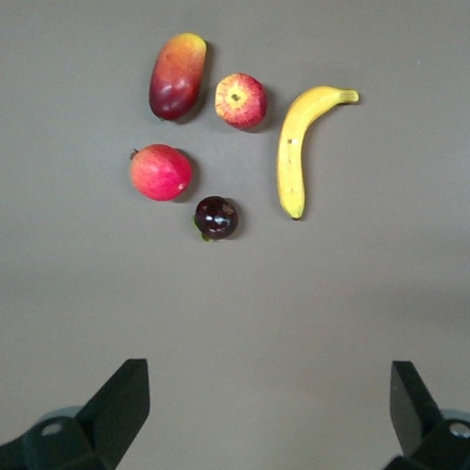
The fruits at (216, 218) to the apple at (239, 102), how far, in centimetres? Close to 15.5 cm.
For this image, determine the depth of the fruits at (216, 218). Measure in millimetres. The fruits at (216, 218) sits about 557 mm away.
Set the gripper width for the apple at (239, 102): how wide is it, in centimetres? 6.7 cm or so.
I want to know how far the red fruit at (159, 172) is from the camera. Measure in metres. It's roughly 0.540 m from the lens.
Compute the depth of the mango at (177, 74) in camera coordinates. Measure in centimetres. It's roughly 53.9 cm from the lens.
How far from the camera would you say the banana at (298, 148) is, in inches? The depth is 21.6 in.
